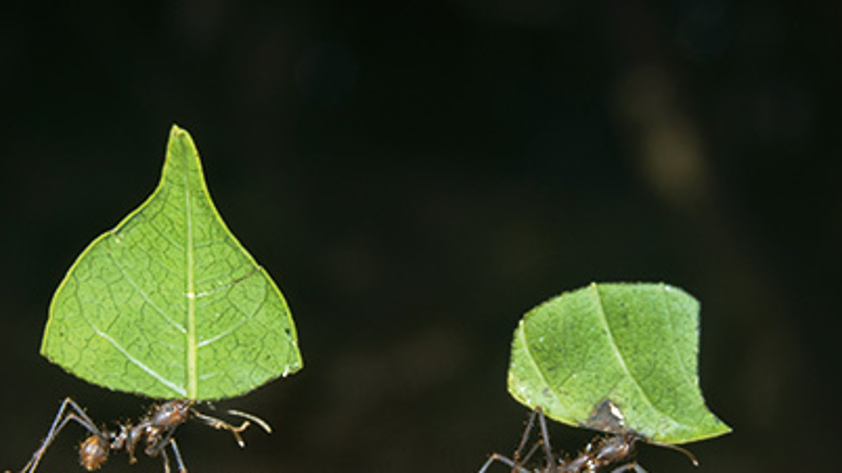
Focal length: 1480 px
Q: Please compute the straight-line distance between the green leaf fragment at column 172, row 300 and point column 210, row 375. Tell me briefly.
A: My estimate is 0.6 centimetres.
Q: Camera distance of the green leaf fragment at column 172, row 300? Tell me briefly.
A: Somewhere near 9.5 centimetres.
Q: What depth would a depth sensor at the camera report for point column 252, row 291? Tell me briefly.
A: Looks like 9.5 centimetres.
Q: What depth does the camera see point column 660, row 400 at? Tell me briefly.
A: Roughly 9.8 centimetres from the viewpoint.
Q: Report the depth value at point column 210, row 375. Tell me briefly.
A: 9.7 centimetres or so.
